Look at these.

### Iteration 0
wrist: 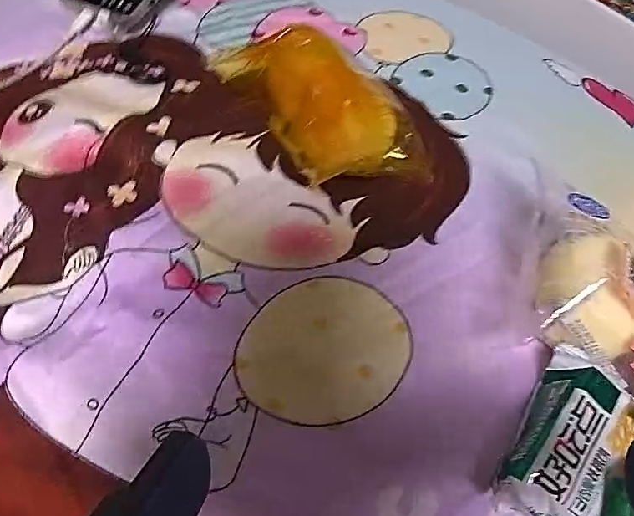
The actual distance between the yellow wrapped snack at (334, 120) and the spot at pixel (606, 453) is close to 176 millimetres.
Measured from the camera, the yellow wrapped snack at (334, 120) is 214 millimetres away.

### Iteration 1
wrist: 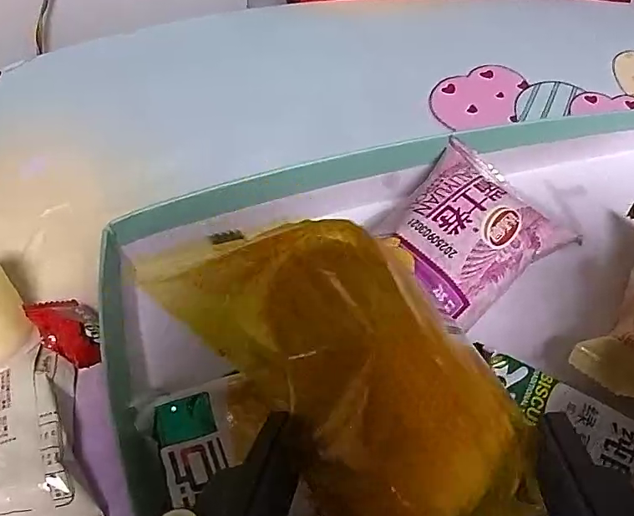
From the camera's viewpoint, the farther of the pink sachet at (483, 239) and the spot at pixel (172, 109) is the spot at pixel (172, 109).
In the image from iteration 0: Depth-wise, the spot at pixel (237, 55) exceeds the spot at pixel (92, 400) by 61 millimetres.
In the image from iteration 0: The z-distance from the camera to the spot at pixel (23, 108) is 239 millimetres.
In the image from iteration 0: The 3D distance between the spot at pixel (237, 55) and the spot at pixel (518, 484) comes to 224 millimetres.
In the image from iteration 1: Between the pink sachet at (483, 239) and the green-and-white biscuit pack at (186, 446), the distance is 113 millimetres.
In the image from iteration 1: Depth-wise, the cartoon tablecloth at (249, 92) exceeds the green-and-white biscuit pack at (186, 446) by 124 millimetres.
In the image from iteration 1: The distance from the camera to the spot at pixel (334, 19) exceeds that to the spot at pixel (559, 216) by 89 millimetres.
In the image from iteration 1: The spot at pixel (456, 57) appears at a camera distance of 282 millimetres.
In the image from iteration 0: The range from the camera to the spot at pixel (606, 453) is 163 millimetres.
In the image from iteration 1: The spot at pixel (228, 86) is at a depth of 264 millimetres.
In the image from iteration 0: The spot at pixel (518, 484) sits 156 millimetres from the camera.
